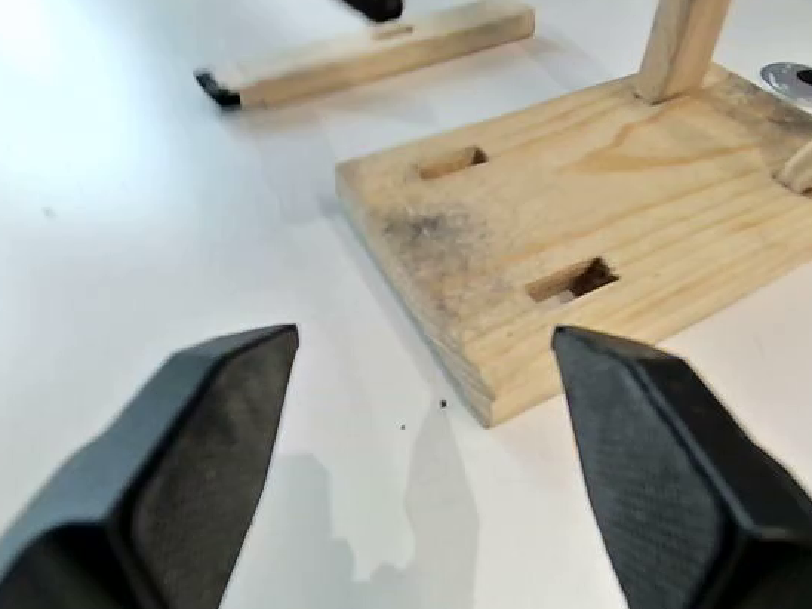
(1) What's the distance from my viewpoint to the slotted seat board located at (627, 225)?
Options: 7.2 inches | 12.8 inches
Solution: 7.2 inches
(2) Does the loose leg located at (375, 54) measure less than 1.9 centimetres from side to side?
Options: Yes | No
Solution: No
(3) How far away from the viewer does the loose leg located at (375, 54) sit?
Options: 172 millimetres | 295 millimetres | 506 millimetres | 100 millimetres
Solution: 295 millimetres
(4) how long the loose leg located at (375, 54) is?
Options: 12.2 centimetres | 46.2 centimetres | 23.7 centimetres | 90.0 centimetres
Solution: 23.7 centimetres
